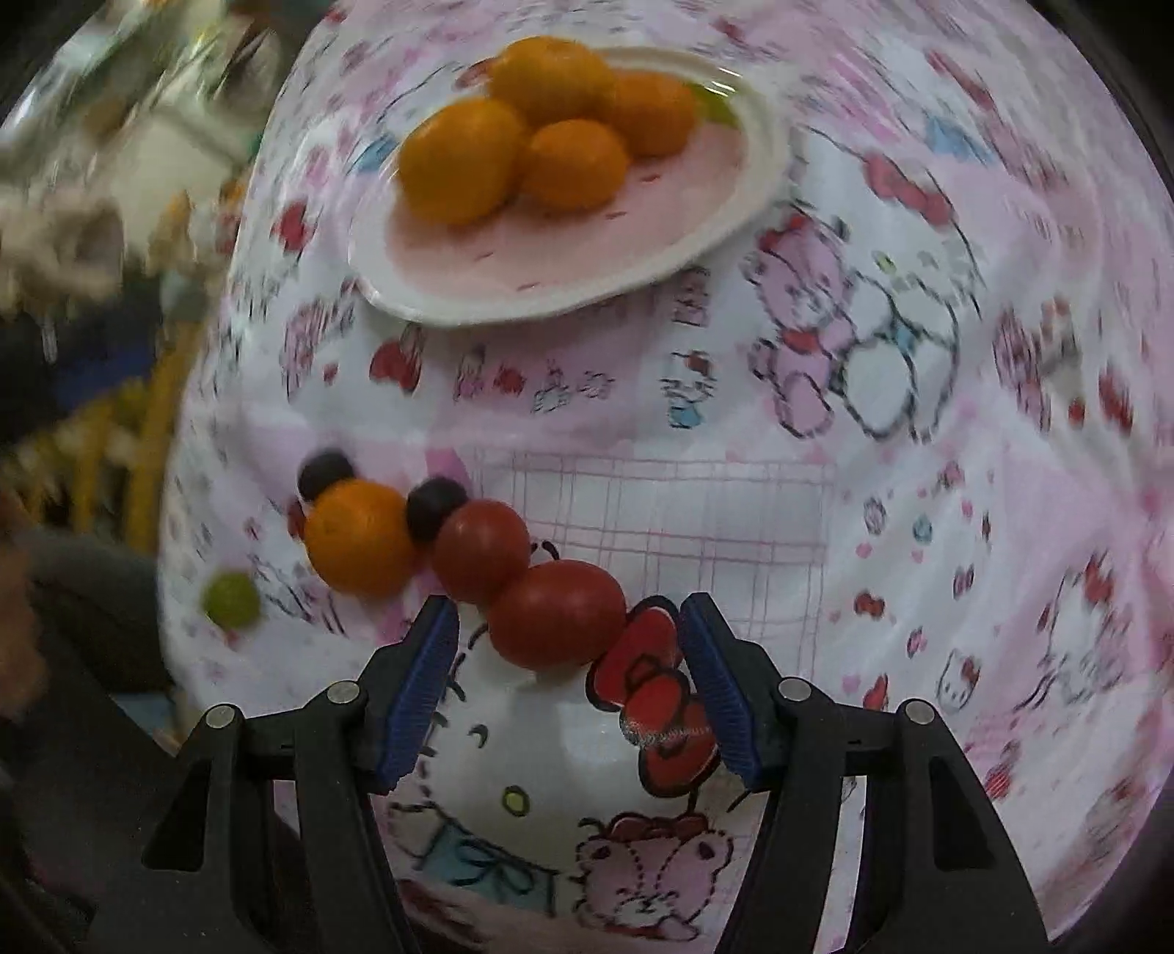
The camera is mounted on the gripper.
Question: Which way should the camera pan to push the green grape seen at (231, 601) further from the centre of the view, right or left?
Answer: right

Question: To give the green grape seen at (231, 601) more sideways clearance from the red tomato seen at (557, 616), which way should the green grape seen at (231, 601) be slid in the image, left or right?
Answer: left

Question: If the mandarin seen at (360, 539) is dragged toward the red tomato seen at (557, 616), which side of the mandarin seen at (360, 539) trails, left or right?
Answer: left

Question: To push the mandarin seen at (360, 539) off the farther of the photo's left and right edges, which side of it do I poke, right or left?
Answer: left

